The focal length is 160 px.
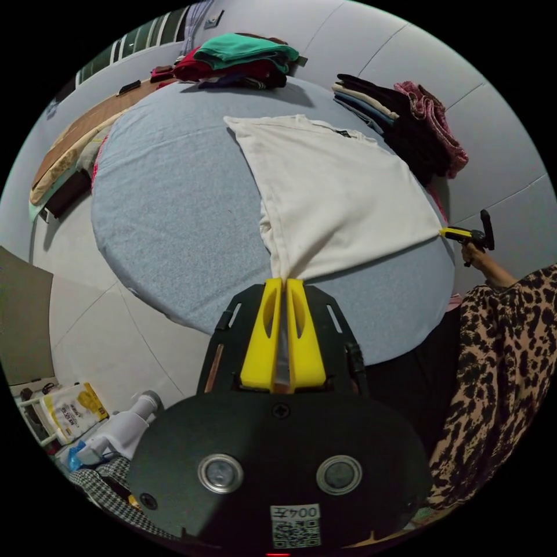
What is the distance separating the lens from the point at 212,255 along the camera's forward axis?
160 mm

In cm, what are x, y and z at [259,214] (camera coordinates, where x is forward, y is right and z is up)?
(18.5, -2.5, 8.4)

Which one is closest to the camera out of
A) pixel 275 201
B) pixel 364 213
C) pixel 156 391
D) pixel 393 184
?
pixel 275 201

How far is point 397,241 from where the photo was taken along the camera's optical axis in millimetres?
244

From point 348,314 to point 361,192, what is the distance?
0.21 metres

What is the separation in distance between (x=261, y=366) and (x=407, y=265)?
0.32 m

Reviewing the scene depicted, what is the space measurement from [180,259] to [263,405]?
0.16m

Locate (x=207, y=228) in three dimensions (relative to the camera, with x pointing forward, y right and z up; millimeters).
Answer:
(164, -80, 61)

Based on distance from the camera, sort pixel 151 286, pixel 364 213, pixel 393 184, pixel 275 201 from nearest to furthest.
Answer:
1. pixel 151 286
2. pixel 275 201
3. pixel 364 213
4. pixel 393 184

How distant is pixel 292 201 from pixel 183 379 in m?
1.03

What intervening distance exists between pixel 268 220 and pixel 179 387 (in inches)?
41.11

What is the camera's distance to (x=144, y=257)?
0.14m

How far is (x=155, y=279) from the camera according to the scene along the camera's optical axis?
138 mm

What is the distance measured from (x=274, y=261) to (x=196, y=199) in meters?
0.12

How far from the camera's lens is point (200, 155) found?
0.18 m

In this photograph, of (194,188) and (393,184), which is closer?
(194,188)

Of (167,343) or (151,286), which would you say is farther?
(167,343)

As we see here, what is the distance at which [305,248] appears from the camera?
0.18 metres

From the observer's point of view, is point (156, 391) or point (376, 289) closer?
point (376, 289)

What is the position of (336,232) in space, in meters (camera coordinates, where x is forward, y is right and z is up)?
(0.198, 0.072, 0.067)

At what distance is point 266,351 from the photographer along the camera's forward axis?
7.2 cm

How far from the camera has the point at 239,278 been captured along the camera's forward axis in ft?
0.54

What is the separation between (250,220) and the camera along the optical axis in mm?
180
